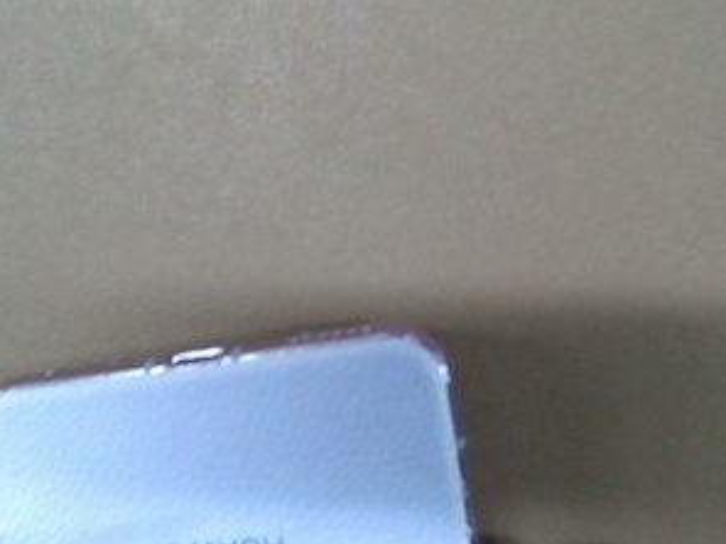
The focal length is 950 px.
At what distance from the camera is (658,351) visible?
0.156 meters

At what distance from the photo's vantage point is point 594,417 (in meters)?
0.157

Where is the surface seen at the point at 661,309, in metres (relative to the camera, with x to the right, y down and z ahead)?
(0.048, 0.006, 0.155)

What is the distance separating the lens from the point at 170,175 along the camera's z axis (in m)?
0.157

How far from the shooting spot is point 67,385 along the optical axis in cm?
14.3

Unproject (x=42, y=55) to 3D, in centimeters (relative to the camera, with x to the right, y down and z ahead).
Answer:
(-5.3, -3.6, 15.6)

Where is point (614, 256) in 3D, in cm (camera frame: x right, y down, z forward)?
(4.1, -0.3, 15.5)

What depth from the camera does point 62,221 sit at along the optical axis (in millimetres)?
158

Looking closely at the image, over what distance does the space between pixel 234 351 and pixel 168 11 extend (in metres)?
0.057

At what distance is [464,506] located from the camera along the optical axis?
5.58 inches

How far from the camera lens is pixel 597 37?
0.499 feet

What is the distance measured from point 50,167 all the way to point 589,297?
0.092 meters

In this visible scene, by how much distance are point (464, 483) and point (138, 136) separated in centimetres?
7.6

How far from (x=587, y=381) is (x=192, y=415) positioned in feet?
0.209

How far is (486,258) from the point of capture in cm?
15.5

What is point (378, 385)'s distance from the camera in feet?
0.461

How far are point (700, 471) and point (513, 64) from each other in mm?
73
